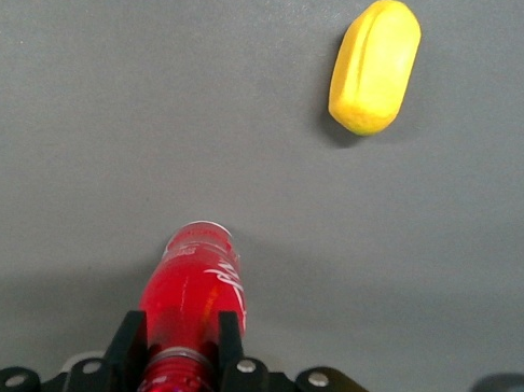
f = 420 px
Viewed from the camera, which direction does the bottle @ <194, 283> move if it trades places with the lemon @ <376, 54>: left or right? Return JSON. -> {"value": "right"}
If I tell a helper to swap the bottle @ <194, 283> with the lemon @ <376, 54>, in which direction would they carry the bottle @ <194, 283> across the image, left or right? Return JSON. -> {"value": "right"}
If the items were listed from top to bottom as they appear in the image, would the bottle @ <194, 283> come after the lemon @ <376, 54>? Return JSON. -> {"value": "yes"}
